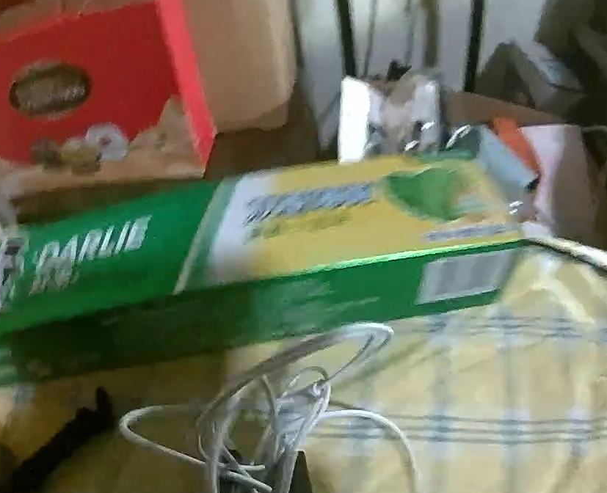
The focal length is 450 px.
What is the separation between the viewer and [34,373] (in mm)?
158

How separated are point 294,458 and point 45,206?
586 millimetres

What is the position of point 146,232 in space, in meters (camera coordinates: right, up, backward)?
(-0.057, 0.006, -0.160)

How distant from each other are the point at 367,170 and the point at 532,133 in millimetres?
491

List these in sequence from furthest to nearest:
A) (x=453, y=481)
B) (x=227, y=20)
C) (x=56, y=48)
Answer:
(x=227, y=20) → (x=56, y=48) → (x=453, y=481)

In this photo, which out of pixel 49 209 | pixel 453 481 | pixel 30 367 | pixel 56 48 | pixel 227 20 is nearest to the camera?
pixel 453 481

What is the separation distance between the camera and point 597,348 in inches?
6.43

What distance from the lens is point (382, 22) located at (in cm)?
83.2

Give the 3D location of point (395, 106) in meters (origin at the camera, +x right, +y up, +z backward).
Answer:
(0.113, 0.174, -0.525)

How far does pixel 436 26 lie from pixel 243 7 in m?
0.506

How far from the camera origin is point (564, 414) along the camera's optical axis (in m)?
0.145

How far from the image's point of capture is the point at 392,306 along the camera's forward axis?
168 mm

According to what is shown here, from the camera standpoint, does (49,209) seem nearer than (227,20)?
No

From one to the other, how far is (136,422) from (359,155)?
0.391 m

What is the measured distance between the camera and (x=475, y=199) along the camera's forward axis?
0.541ft

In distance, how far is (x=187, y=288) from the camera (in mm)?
143

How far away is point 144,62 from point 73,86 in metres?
0.092

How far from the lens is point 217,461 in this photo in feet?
0.337

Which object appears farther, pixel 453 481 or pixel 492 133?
pixel 492 133

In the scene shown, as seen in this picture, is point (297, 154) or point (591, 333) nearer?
point (591, 333)

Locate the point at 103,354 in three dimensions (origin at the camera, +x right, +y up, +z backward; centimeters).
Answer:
(-7.7, -4.0, -15.8)

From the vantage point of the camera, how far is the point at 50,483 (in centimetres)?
13.3

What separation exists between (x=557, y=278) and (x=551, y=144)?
1.452 ft
